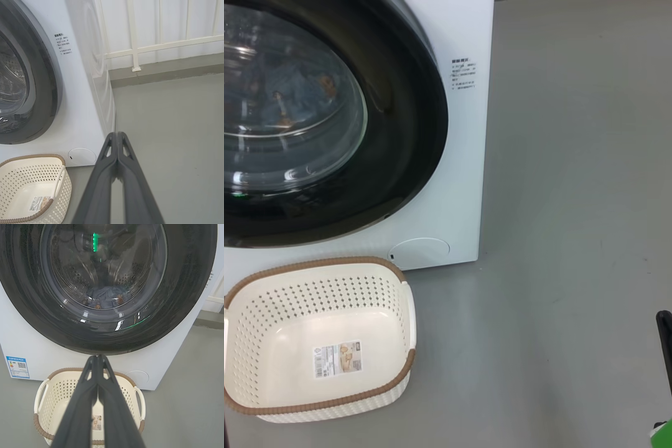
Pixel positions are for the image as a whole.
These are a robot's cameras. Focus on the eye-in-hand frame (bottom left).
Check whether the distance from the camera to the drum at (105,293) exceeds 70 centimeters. No
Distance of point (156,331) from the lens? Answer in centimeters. ~41.2 centimeters
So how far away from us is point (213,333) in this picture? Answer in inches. ~48.1 inches
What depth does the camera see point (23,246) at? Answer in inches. ~11.8 inches
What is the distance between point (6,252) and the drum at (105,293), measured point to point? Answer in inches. ~9.5 inches
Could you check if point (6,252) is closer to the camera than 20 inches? Yes
